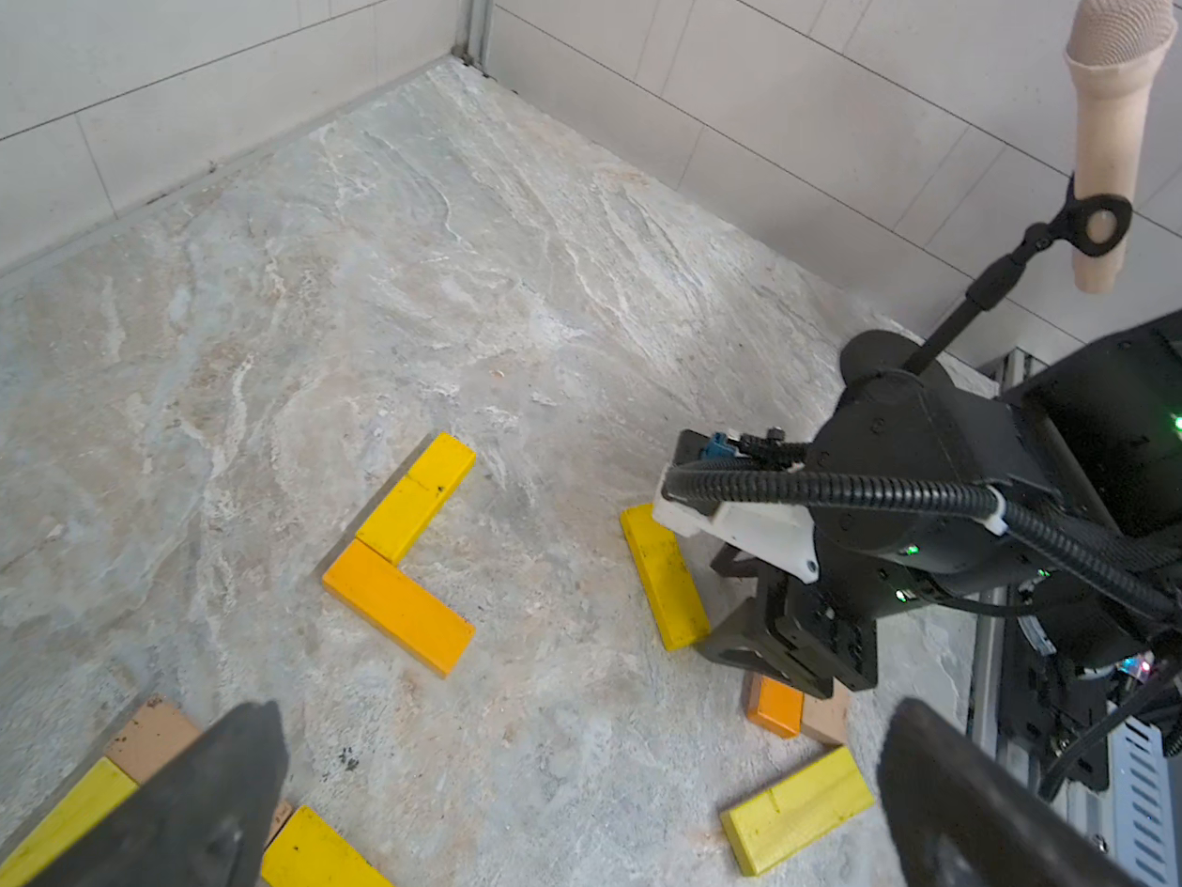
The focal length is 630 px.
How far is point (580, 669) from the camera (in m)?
0.377
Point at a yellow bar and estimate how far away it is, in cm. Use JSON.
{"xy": [316, 865], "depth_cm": 28.6}
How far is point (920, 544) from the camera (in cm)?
23.1
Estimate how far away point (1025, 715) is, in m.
0.425
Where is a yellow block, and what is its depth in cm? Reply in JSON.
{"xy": [817, 799], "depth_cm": 35.8}
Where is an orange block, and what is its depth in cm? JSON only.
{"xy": [366, 580], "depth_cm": 36.2}
